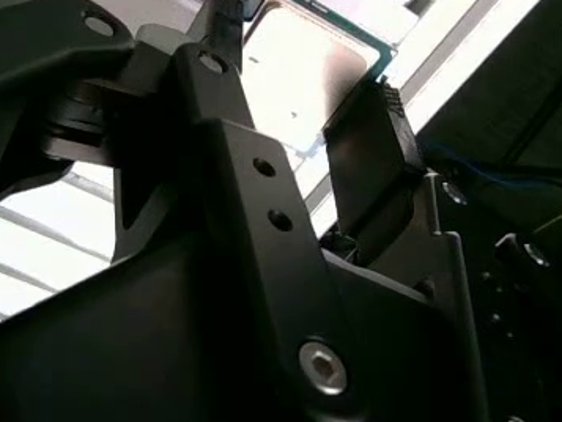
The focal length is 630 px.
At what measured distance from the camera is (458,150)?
1299mm

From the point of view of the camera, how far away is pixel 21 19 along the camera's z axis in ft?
0.314

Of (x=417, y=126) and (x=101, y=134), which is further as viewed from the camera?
(x=417, y=126)

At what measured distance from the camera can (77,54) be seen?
0.097 meters

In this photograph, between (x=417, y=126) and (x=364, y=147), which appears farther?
(x=417, y=126)

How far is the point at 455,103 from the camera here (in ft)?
4.031

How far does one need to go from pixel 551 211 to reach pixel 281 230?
57.66 inches

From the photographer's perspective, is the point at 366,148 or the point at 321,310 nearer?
the point at 321,310

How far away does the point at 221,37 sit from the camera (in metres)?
0.129

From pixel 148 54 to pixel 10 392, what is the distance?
7.6 cm

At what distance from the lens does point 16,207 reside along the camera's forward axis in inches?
12.39

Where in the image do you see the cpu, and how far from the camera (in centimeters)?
[315,57], 14.9 centimeters

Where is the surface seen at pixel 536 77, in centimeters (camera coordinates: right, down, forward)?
(48.6, -25.5, 120.0)

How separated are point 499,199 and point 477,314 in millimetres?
1363

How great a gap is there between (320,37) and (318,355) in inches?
3.71

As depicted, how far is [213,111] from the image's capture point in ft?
0.327

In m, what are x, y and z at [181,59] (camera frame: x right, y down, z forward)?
(-0.018, -0.027, 0.109)

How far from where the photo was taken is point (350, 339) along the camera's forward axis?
75 millimetres
